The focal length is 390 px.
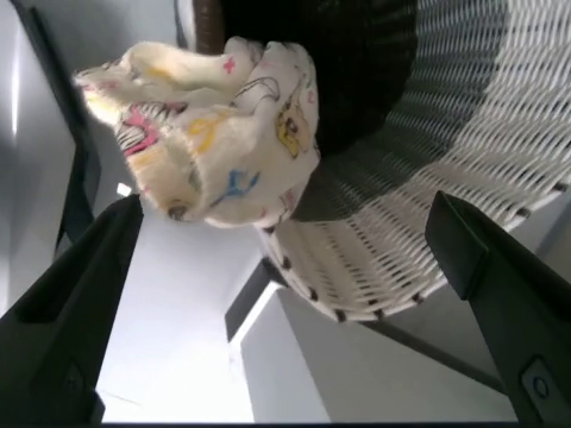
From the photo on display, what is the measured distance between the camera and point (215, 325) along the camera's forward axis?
77.2 centimetres

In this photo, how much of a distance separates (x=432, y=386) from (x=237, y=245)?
1.400 feet

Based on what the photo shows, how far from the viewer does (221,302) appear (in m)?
0.759

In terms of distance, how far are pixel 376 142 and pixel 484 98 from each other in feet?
0.477

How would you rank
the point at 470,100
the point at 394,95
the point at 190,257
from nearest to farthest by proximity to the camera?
the point at 470,100 → the point at 394,95 → the point at 190,257

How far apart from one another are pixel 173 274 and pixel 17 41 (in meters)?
0.468

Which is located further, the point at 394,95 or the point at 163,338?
the point at 163,338

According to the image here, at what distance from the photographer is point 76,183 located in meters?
0.423

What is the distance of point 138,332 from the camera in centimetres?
74.3

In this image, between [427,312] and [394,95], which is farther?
[427,312]

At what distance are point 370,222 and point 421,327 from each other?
61.5cm

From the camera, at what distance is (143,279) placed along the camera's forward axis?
2.314ft

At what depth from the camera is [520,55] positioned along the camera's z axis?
37.3 cm

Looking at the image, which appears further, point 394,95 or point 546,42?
point 394,95

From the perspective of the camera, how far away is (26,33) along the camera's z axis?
34.5cm

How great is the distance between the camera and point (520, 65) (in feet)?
1.218

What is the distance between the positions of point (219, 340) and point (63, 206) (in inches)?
18.53

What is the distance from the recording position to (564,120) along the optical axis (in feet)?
1.042

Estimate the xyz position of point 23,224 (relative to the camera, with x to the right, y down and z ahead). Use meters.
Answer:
(-0.290, 0.011, 0.402)

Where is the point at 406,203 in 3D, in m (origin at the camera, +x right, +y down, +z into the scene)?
(0.119, -0.010, 0.393)

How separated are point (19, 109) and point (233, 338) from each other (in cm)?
48.2

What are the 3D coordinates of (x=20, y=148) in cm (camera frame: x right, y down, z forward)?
(-27.2, -6.8, 37.4)

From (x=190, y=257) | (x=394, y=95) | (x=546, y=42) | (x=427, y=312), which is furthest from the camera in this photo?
(x=427, y=312)
